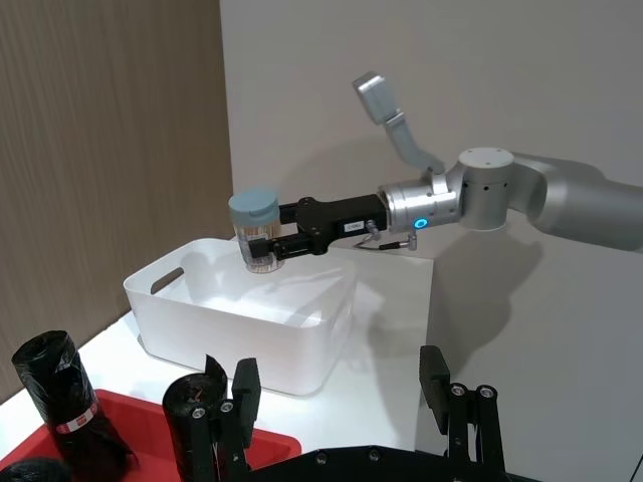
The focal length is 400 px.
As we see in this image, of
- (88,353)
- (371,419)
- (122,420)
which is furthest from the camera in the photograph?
(88,353)

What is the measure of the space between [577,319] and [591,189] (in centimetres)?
61.0

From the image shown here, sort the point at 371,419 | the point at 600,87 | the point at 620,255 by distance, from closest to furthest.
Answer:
the point at 371,419
the point at 600,87
the point at 620,255

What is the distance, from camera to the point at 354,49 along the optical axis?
77.6 centimetres

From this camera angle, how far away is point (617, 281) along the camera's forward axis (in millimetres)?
811

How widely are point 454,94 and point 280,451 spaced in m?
0.678

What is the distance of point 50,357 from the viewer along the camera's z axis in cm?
32.2

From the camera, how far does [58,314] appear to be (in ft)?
1.788

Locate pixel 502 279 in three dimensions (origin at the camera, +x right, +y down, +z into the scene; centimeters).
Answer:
(40.0, 9.8, 87.8)

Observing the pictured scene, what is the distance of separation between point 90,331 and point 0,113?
0.326 m

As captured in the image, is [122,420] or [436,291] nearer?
[122,420]

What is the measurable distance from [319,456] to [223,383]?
18.2 centimetres

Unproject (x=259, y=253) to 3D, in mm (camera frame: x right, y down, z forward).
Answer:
(-63, 18, 393)

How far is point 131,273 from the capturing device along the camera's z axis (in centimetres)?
67.3

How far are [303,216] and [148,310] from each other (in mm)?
256

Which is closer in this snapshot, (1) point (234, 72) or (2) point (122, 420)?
(2) point (122, 420)

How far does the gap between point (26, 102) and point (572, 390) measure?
1170 millimetres

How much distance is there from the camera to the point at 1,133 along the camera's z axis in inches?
17.60

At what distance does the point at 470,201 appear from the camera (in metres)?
0.430

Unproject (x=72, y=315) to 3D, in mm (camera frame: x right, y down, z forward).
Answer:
(-362, 116, 567)

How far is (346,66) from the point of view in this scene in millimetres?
792

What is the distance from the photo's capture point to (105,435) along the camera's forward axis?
1.189ft

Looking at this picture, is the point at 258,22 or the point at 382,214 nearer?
the point at 382,214
